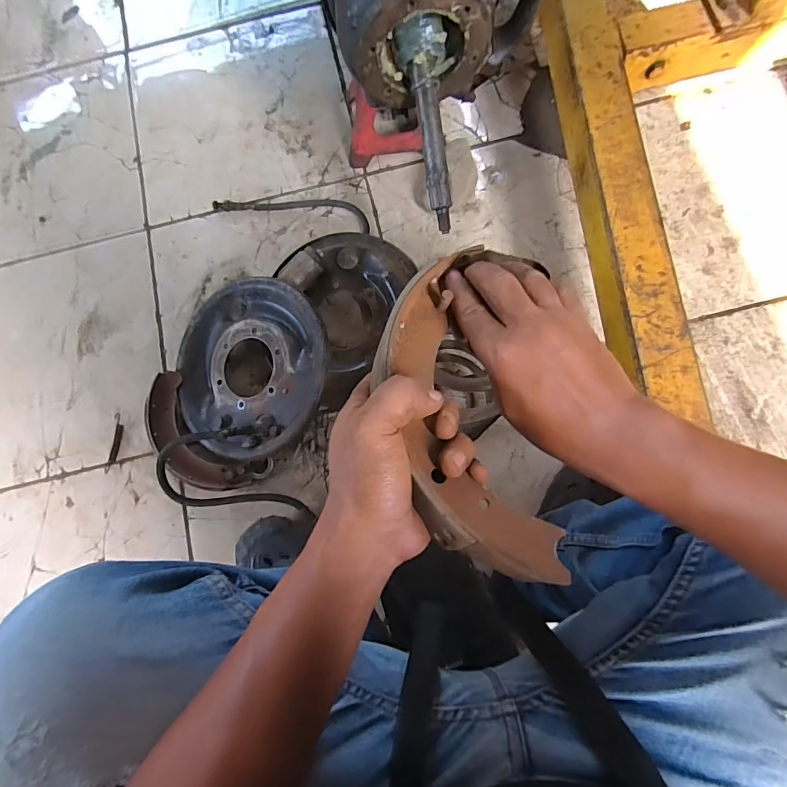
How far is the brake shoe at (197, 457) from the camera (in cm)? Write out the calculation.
Opposite edges: (154, 378), (260, 480)
Physical size parallel to the image plane ≈ 23.5 cm
Size in the image = sqrt((260 - 154)^2 + (480 - 378)^2) = 147 px
Focal length ≈ 440 px
Distance from the camera = focal length * physical size / size in the image = 440 * 23.5 / 147 = 70.3 cm
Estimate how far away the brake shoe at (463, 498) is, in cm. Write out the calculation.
Opposite edges: (463, 248), (523, 581)
Physical size parallel to the image plane ≈ 20.7 cm
Size in the image = sqrt((523 - 463)^2 + (581 - 248)^2) = 338 px
Distance from the camera = focal length * physical size / size in the image = 440 * 20.7 / 338 = 26.9 cm
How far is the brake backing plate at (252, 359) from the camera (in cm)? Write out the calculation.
Opposite edges: (252, 277), (252, 462)
Physical size parallel to the image plane ≈ 28.3 cm
Size in the image = 462 - 277 = 185 px
Distance from the camera = focal length * physical size / size in the image = 440 * 28.3 / 185 = 67.3 cm
